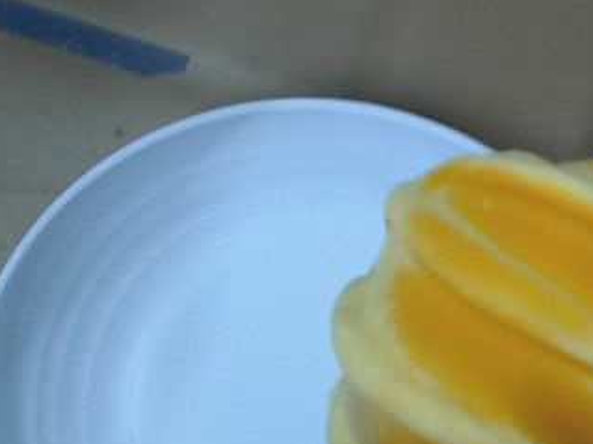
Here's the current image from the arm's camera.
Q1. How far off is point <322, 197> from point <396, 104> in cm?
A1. 3.7 centimeters

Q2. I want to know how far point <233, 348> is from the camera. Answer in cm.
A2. 27.1 centimeters

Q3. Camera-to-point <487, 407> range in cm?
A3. 14.4 centimeters

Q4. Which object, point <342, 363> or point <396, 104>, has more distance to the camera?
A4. Point <396, 104>

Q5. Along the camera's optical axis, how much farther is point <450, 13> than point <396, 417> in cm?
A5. 11.2 centimeters

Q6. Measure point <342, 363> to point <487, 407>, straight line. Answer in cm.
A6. 2.7 centimeters

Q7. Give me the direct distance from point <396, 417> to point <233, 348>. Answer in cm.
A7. 12.9 centimeters

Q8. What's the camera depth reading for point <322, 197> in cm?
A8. 26.1 centimeters

